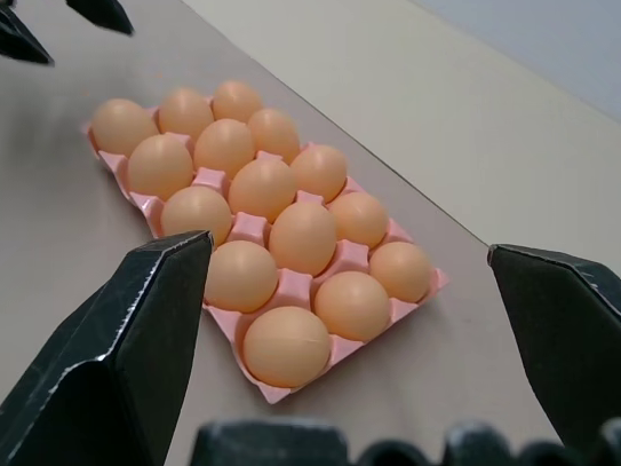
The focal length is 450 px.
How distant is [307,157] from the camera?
1.019 ft

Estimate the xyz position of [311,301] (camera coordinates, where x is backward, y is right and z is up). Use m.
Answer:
(-0.251, 0.001, -0.038)

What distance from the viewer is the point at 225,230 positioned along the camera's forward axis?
25.8 cm

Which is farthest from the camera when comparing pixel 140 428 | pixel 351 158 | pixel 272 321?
pixel 351 158

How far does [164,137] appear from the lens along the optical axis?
0.948 ft

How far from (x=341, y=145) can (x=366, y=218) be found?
0.479 ft

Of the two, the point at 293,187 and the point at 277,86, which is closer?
the point at 293,187

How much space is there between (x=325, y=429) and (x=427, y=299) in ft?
0.773

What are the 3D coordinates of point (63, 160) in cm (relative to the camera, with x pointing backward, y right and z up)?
(-32.0, -17.5, 5.1)

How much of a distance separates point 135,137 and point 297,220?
136 mm

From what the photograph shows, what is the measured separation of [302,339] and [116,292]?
0.506 ft

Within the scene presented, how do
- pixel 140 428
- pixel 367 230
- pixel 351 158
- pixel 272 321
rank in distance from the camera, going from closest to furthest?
pixel 140 428 < pixel 272 321 < pixel 367 230 < pixel 351 158

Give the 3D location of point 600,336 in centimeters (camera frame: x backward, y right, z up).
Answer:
(-6.5, 4.3, -1.5)

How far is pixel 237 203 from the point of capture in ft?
0.908

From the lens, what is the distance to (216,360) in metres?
0.243

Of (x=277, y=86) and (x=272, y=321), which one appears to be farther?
(x=277, y=86)

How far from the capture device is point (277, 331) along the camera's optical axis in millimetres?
216

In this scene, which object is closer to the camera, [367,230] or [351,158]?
[367,230]

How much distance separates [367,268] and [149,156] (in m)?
0.150

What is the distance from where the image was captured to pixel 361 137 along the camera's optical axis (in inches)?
16.57

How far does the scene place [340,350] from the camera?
225 mm

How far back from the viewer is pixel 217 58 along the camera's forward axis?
1.554 ft

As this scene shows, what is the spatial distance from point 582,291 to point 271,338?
16.3 cm
